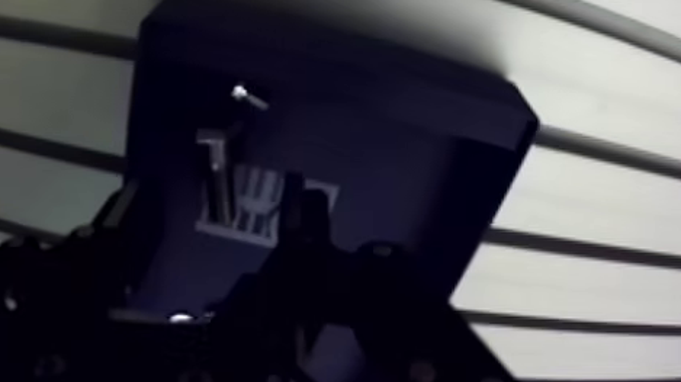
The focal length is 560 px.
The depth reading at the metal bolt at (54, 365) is 8.0 cm.
